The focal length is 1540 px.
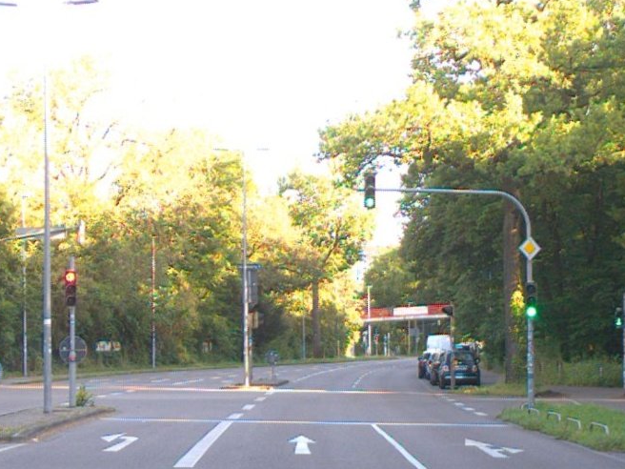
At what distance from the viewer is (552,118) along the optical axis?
187 ft

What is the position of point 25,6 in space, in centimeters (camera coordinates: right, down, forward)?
(-626, -473, 3388)

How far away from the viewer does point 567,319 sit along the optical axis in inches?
2721

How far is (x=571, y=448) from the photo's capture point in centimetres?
2505

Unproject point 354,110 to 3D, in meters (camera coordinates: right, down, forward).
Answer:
(1.56, -4.41, 57.97)

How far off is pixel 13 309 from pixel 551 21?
29607 mm

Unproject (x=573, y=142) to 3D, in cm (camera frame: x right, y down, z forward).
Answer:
(854, -286, 5095)

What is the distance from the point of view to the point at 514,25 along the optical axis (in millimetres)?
53896

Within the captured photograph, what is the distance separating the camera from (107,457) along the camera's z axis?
2157 centimetres

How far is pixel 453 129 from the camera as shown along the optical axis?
5577 cm

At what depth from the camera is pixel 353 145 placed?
5905cm

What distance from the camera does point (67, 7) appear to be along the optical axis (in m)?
34.0

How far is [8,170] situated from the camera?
77.3 m
